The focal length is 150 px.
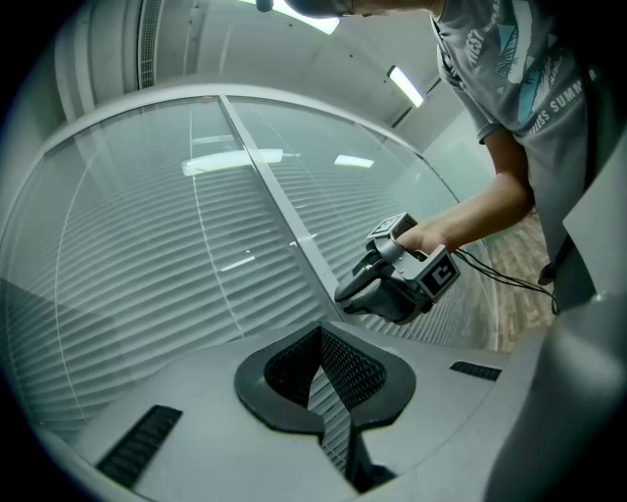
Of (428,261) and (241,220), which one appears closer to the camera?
(428,261)

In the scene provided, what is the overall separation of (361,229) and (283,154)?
1.258 feet

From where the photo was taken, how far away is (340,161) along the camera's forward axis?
621 mm

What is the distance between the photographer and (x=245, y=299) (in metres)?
0.23

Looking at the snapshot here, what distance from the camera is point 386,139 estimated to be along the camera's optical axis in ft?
4.98

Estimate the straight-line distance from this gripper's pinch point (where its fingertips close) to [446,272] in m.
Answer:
0.16

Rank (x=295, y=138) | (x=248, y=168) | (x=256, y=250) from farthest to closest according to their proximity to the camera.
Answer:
(x=295, y=138)
(x=248, y=168)
(x=256, y=250)

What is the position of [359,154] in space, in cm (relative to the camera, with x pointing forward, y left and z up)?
(77.6, -25.1, 56.8)

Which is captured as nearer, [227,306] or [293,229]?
[227,306]

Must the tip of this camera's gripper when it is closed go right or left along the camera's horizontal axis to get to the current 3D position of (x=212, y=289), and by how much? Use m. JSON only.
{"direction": "left", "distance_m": 0.187}

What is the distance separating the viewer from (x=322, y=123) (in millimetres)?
838

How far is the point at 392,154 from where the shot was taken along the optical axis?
1.19 metres

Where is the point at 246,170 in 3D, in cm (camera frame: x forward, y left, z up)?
(36.8, 20.0, 22.7)

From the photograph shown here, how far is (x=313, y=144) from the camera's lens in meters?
0.60

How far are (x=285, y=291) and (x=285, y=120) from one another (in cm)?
88.1

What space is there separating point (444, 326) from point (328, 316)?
18.64 inches

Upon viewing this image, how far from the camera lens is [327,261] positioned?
1.098 ft

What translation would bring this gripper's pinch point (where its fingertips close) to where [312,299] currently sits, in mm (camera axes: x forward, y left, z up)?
(168, 17, -43)

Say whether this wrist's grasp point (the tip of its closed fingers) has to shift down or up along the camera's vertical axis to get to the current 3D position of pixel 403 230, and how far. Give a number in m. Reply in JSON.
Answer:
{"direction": "up", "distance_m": 0.086}

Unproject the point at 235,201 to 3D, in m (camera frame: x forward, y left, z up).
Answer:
(0.312, 0.190, 0.113)

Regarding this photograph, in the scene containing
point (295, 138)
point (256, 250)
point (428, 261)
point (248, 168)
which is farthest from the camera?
point (295, 138)

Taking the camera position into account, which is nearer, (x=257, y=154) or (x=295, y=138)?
(x=257, y=154)

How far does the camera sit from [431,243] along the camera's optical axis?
7.01 inches

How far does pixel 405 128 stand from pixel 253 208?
4906mm

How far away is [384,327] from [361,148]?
1.02m

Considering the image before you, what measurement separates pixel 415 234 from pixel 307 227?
0.24 m

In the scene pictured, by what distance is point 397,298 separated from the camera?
20.1 centimetres
